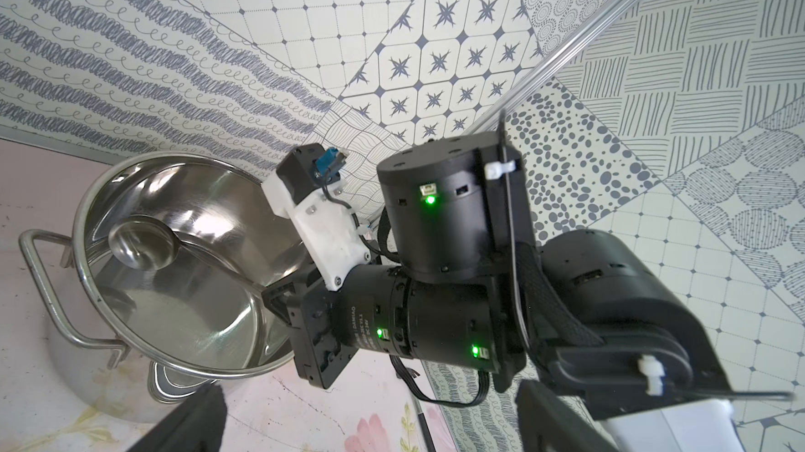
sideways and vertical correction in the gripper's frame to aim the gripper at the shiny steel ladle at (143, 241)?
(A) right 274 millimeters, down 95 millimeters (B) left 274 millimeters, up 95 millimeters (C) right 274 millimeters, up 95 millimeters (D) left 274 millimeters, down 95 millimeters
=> (D) left 274 millimeters, down 95 millimeters
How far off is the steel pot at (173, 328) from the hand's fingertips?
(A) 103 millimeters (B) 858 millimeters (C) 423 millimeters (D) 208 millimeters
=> (C) 423 millimeters
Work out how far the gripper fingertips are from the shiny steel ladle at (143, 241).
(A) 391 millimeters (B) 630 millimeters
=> (A) 391 millimeters
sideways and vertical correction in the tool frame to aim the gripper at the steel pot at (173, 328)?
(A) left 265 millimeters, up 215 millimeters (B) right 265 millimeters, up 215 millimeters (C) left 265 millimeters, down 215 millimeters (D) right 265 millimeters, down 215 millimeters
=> (C) left 265 millimeters, down 215 millimeters
